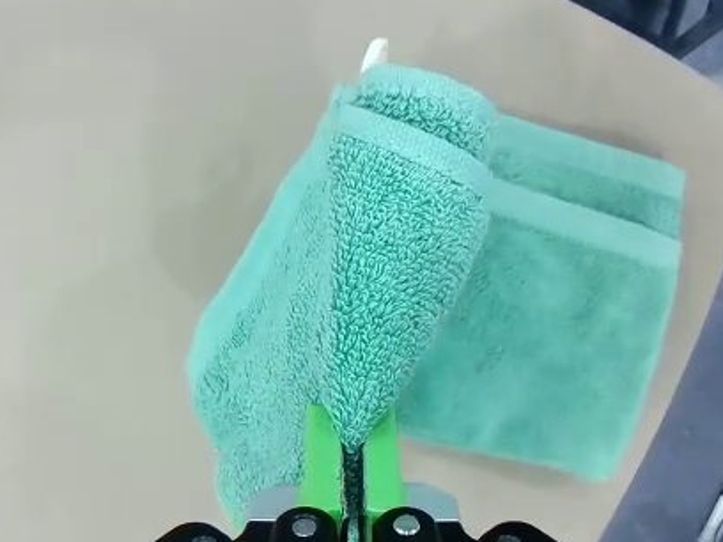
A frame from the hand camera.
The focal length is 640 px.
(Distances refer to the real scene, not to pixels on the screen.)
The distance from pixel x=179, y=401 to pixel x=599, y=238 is 265 mm.
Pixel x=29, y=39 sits 346 mm from the camera.
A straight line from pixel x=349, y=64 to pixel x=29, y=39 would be 201 mm long.
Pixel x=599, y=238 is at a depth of 351 mm.
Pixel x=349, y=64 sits 357 mm from the camera.
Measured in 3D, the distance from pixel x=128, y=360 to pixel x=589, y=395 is 274 mm.
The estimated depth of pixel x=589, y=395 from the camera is 355 mm.
